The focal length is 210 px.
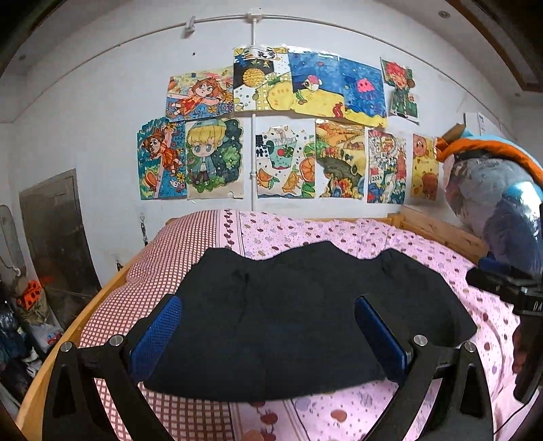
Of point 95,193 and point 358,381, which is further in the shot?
point 95,193

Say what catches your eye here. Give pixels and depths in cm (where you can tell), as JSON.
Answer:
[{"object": "bed", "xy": [339, 230], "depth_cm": 72.7}, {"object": "pink spotted sheet", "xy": [452, 264]}, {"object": "red-checked sheet", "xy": [176, 244], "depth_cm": 50.5}]

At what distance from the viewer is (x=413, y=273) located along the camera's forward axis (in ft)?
1.146

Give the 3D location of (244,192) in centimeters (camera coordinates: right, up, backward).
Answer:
(-10.1, 18.1, -88.4)

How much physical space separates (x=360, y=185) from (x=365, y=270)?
2.307ft

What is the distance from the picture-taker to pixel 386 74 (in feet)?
2.335

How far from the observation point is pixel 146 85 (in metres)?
0.659

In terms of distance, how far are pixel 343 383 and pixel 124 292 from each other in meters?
0.406

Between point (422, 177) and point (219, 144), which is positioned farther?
point (422, 177)

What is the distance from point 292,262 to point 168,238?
0.358 m

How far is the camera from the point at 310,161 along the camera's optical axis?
861 millimetres

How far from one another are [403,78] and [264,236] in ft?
3.708

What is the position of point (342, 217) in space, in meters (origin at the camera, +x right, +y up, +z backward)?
(0.353, 0.085, -0.959)

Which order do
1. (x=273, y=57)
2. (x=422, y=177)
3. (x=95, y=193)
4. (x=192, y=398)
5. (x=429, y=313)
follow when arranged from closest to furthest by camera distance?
(x=192, y=398)
(x=429, y=313)
(x=273, y=57)
(x=95, y=193)
(x=422, y=177)

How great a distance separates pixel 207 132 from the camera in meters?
0.779

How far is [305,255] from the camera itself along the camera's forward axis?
380 mm

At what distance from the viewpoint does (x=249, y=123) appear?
785 mm

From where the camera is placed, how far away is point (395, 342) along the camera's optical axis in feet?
0.213
